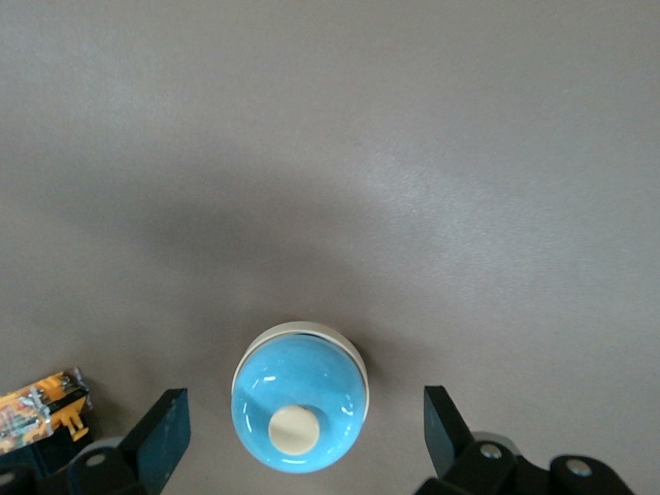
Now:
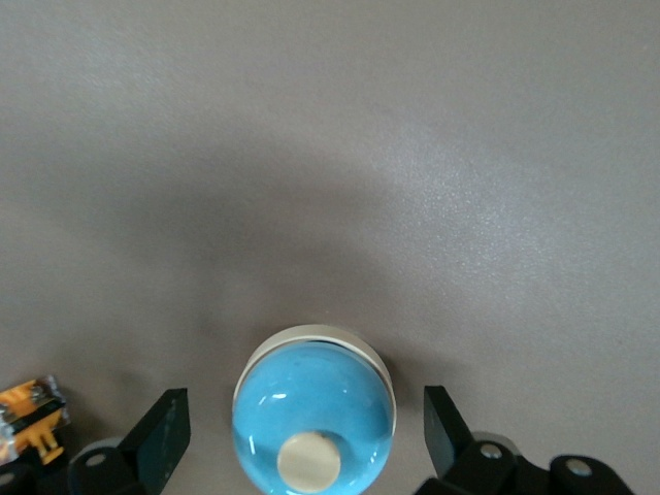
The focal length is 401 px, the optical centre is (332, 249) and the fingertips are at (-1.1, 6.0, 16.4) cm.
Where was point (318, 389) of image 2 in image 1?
[302, 373]
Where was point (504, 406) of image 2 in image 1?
[461, 389]
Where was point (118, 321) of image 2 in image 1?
[134, 320]
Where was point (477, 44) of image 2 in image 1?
[431, 89]
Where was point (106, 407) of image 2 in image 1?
[124, 395]
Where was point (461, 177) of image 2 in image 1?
[420, 197]
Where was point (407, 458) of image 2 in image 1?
[378, 430]
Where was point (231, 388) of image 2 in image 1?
[230, 375]
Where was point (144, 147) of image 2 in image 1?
[156, 174]
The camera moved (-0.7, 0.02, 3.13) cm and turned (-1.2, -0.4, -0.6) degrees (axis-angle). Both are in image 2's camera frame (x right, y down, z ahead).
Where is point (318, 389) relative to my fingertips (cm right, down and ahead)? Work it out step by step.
Match in image 1: (302, 373)
Lens distortion: small
Without the rotation = (302, 373) rotated by (1.2, 0.4, 0.6) degrees = (304, 363)
Shift in y = 363 − 389 = -26 px
Pixels from centre = 363 − 249 = 114 px
Depth = (focal length × move down − pixels from centre × move ahead) ÷ shift = (401 × 0.02 − 114 × 3.13) ÷ (-26) = (8.02 − 356.82) ÷ (-26) = -348.8 ÷ (-26) = 13.4 cm
Right of the camera = (x − centre x) × depth ÷ focal length = (318 − 332) × 13.4 ÷ 401 = -0.5 cm
Down from the camera = (y − centre y) × depth ÷ focal length = (389 − 249) × 13.4 ÷ 401 = 4.7 cm
Offset = (right, down, depth) − fingertips = (-0.5, 4.7, 13.4) − (-1.1, 6.0, 16.4) = (0.6, -1.3, -3.0) cm
Between the fingers? maybe
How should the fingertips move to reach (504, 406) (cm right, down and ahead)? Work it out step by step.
Match in image 1: (461, 389)
Lens distortion: small
Without the rotation = (461, 389) rotated by (1.2, 0.4, 0.6) degrees = (462, 381)
Shift in x = 462 − 504 = -42 px
Pixels from centre = 462 − 332 = 130 px
Depth = (focal length × move right − pixels from centre × move ahead) ÷ shift = (401 × (-0.7) − 130 × 3.13) ÷ (-42) = (-280.7 − 406.9) ÷ (-42) = -687.6 ÷ (-42) = 16.4 cm
Right of the camera = (x − centre x) × depth ÷ focal length = (504 − 332) × 16.4 ÷ 401 = 7.0 cm
Down from the camera = (y − centre y) × depth ÷ focal length = (406 − 249) × 16.4 ÷ 401 = 6.4 cm
Offset = (right, down, depth) − fingertips = (7.0, 6.4, 16.4) − (-1.1, 6.0, 16.4) = (8.1, 0.4, 0.0) cm
Between the fingers? no
